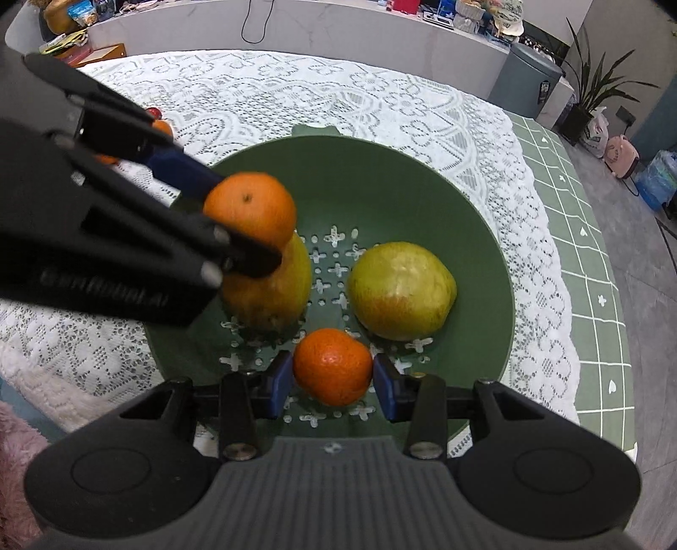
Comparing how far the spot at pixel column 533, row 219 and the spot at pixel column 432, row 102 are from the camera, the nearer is the spot at pixel column 533, row 219.
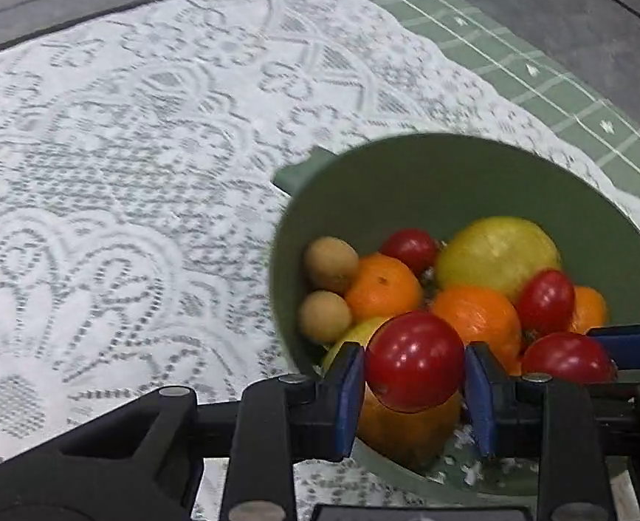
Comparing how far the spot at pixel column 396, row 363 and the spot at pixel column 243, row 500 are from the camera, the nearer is the spot at pixel column 243, row 500.
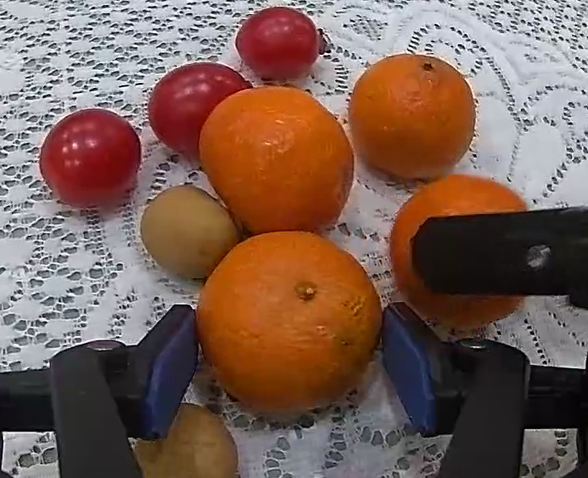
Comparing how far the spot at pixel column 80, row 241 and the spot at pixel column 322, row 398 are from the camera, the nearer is the spot at pixel column 322, row 398.
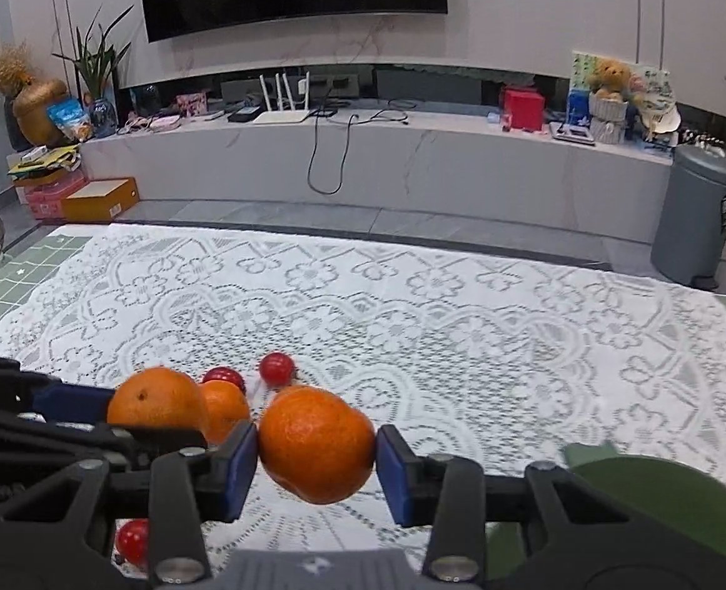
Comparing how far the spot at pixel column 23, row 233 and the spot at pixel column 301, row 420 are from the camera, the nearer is the spot at pixel column 301, row 420.
